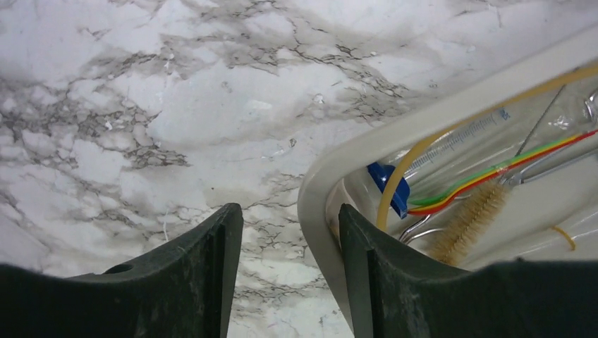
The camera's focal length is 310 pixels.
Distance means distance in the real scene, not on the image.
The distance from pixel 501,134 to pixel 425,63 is 3.4 in.
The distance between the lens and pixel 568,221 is 10.0 in.
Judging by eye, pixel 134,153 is 11.8 in from the camera.
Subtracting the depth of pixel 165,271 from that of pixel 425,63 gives 7.4 in.
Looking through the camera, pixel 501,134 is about 9.8 in away.
